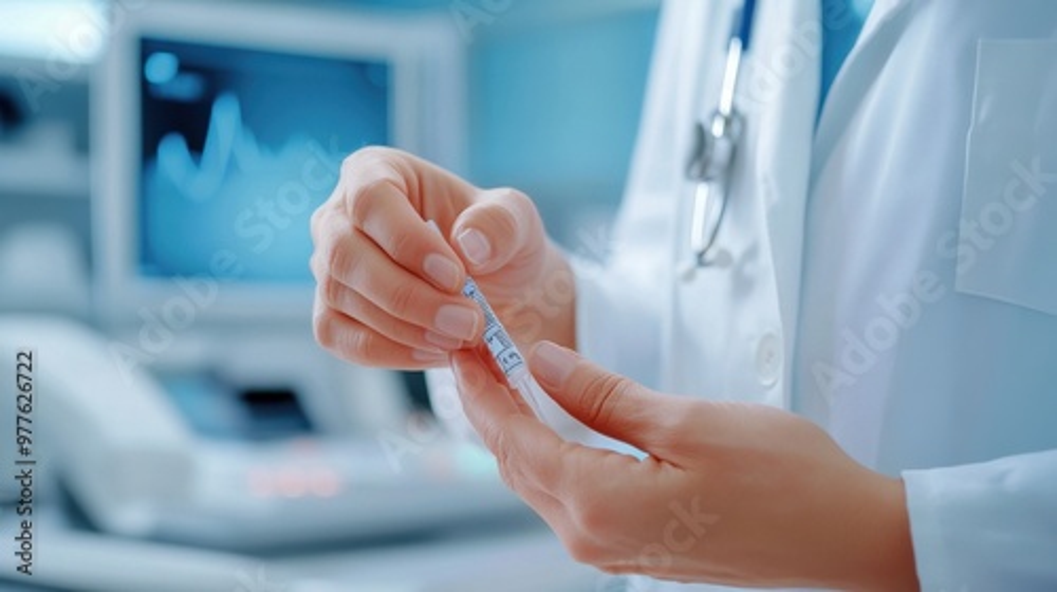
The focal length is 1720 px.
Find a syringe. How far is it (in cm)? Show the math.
Location: (504, 349)
Edge pixels: (432, 220), (546, 421)
Size in the image = √((546 - 432)² + (421 - 220)²) = 231 px
Real size ≈ 7.5 cm
Depth = focal length × real size / size in the image = 1720 × 7.5 / 231 = 55.8 cm
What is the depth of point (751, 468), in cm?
50.4
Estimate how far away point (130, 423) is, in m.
0.824
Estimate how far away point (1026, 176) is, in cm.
55.4
